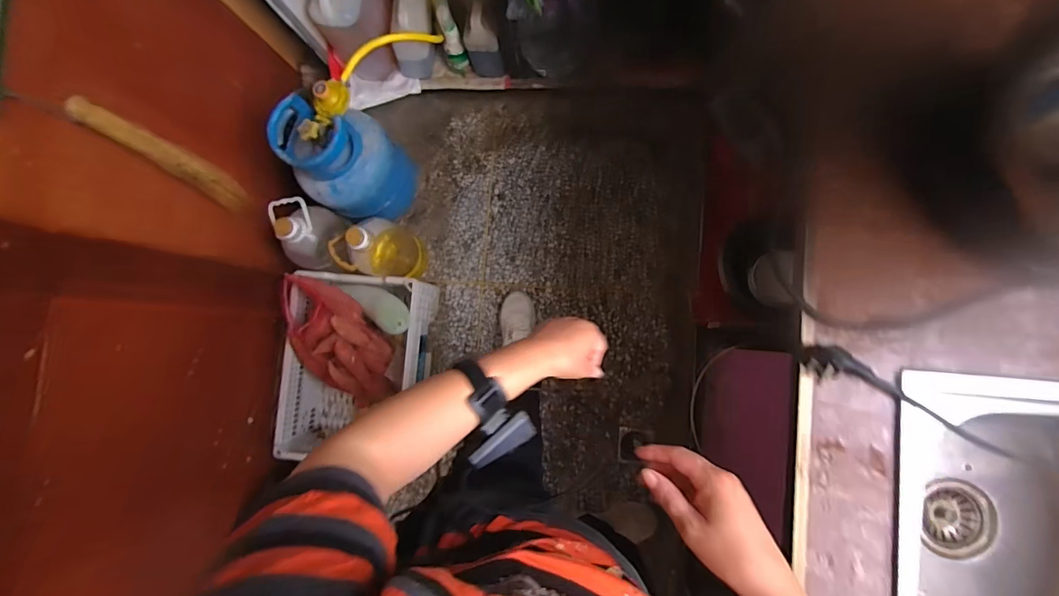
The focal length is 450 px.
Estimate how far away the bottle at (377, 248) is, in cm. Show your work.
Edges: (327, 245), (426, 249)
True span: about 26.2 cm
Apparent span = sqrt((426 - 327)^2 + (249 - 245)^2) = 99 px
Distance from the camera = focal length * true span / apparent span = 450 * 26.2 / 99 = 119.1 cm
